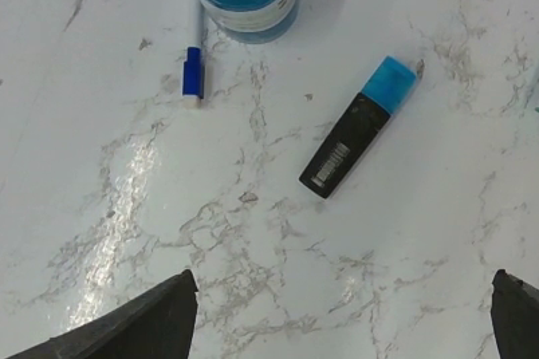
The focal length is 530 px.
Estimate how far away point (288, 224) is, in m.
0.368
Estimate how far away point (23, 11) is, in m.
0.357
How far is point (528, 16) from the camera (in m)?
0.373
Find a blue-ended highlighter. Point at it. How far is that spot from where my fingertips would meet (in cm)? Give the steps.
Where the fingertips would meet: pixel (342, 288), depth ~ 14.9 cm
Blue-ended highlighter: pixel (388, 87), depth ~ 35.4 cm
Ahead = object depth - fingertip depth = 35.4 - 14.9 = 20.5 cm
Right of the fingertips ~ 2.8 cm
Down from the fingertips ~ -10.7 cm
Total distance = sqrt(ahead**2 + right**2 + down**2) = sqrt(20.5**2 + 2.8**2 + (-10.7)**2) = 23.3 cm
